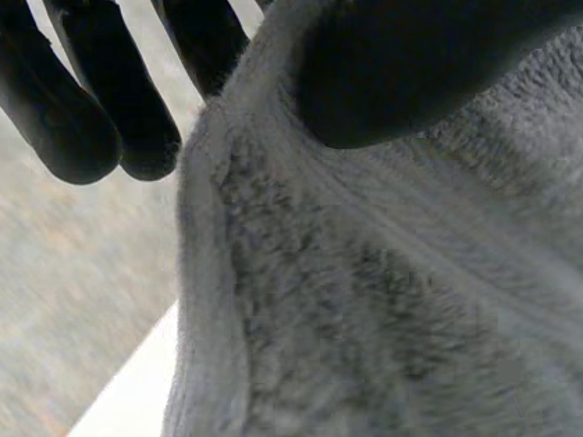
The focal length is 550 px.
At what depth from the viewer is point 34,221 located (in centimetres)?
55.2

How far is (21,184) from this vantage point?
1.773 feet

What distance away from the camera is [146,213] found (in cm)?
60.3

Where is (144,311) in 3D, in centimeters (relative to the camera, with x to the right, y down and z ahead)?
(-17.0, 10.6, 62.1)

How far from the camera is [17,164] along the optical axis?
536 millimetres

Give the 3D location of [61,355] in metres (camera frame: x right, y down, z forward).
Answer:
(-0.254, 0.152, 0.588)

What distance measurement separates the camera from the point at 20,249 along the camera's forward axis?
55.1 centimetres

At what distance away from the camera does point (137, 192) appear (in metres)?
0.595

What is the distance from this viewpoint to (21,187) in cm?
54.1

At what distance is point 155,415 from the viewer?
1.697ft

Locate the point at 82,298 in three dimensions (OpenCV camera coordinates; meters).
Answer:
(-0.230, 0.089, 0.587)

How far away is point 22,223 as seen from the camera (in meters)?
0.547
